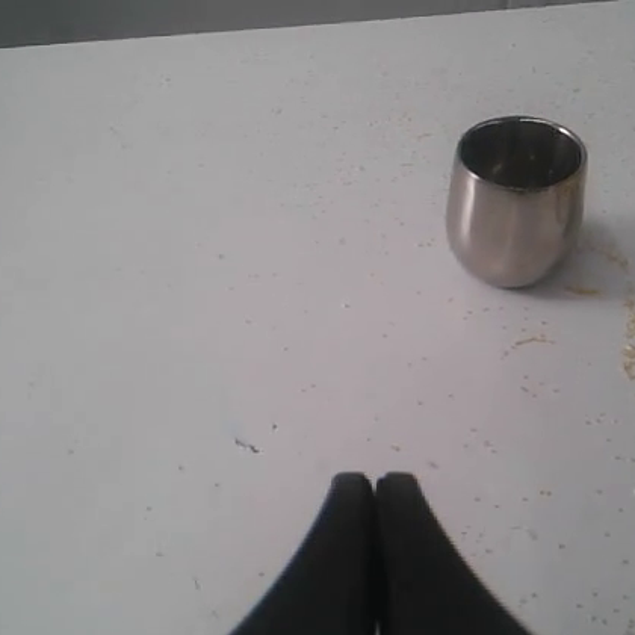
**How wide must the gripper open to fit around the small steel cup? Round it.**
Around 7 cm.

